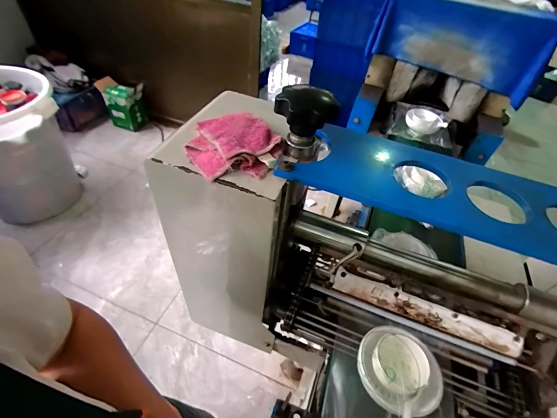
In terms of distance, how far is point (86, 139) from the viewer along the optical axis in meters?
2.104

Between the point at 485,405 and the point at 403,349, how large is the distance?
195 millimetres

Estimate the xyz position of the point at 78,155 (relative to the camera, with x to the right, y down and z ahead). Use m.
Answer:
(-1.415, -0.378, 2.091)

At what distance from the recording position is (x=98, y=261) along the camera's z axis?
149.6 cm

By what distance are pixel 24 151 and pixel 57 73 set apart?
1.050m

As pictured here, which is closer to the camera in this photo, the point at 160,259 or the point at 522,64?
the point at 522,64

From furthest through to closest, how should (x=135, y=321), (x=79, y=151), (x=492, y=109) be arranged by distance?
(x=79, y=151) → (x=135, y=321) → (x=492, y=109)

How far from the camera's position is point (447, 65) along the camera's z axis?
999 millimetres

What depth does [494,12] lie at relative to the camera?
868mm

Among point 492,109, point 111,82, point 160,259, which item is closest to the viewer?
point 492,109

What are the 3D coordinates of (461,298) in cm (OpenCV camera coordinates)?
(27.6, 13.4, 44.5)

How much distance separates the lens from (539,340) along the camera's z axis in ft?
1.426

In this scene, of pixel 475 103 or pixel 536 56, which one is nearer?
pixel 536 56

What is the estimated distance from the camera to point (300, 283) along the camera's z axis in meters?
0.567

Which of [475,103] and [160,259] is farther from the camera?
[160,259]

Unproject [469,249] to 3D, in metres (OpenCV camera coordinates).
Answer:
(0.444, 0.093, 0.688)

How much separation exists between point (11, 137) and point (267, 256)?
150.6 cm

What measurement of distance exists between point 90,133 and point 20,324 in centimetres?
268.8

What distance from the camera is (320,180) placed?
13.88 inches

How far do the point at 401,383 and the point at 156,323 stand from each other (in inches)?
47.80

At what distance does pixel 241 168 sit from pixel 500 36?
3.327 feet

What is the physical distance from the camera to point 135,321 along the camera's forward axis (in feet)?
4.371

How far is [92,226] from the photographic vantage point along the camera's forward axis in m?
1.657
